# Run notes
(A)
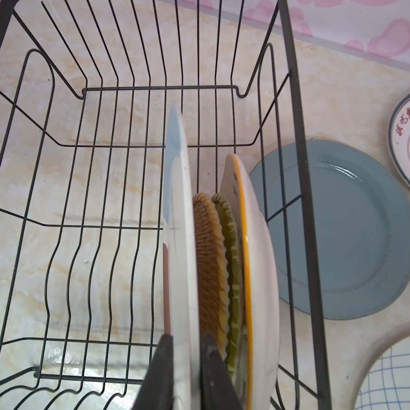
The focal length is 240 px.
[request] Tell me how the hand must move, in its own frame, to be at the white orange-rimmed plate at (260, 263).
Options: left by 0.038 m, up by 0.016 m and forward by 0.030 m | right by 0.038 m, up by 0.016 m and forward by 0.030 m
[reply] right by 0.038 m, up by 0.016 m and forward by 0.030 m
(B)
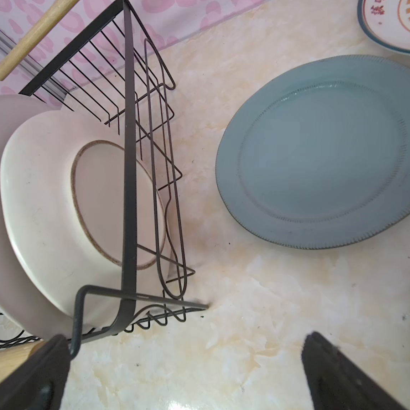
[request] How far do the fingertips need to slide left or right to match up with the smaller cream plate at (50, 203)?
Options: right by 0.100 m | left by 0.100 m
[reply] left by 0.100 m
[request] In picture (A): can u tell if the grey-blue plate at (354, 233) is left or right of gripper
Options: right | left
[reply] right
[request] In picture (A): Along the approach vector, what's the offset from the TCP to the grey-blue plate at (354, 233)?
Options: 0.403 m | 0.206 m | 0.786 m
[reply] 0.206 m
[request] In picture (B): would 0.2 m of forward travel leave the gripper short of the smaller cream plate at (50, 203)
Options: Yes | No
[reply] No
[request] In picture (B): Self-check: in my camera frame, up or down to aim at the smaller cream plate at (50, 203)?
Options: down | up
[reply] up
